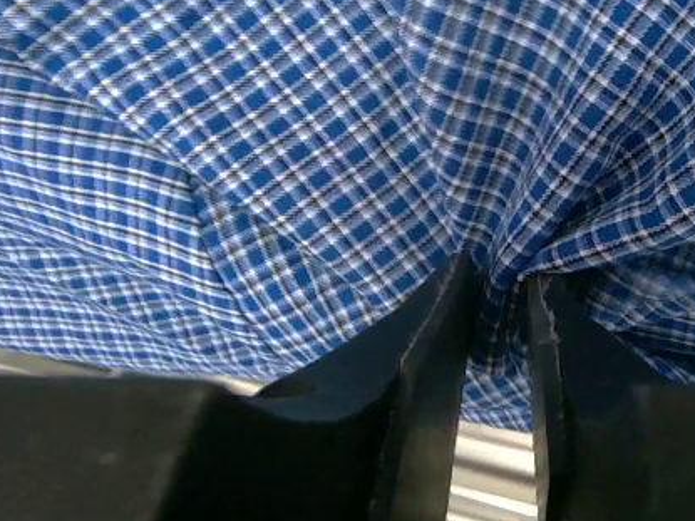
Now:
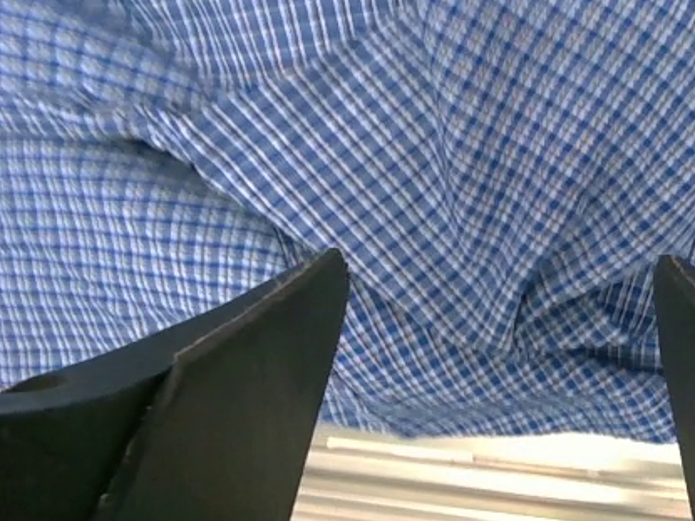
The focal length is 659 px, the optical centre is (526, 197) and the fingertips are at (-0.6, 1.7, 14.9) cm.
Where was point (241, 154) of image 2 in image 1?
[95, 34]
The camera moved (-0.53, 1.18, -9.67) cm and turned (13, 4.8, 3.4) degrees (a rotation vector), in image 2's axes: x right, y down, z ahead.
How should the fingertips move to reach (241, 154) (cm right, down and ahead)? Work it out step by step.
Match in image 1: (95, 34)
Lens distortion: small
Without the rotation = (95, 34) rotated by (-13, -4.8, -3.4) degrees = (19, 210)
Parallax in x = 19 - 241 = -222 px
Pixels from centre = 19 - 526 = -507 px
Depth = (focal length * move right - pixels from centre * move ahead) / parallax = (659 * (-0.53) - (-507) * (-9.67)) / (-222) = (-349.27 - 4902.69) / (-222) = -5251.96 / (-222) = 23.7 cm
Right of the camera = (x - centre x) * depth / focal length = (241 - 526) * 23.7 / 659 = -10.2 cm
Down from the camera = (y - centre y) * depth / focal length = (154 - 197) * 23.7 / 659 = -1.5 cm
From the fingertips = (right, down, depth) - fingertips = (-10.2, -1.5, 23.7) - (-0.6, 1.7, 14.9) = (-9.6, -3.2, 8.8) cm
Between the fingers? no
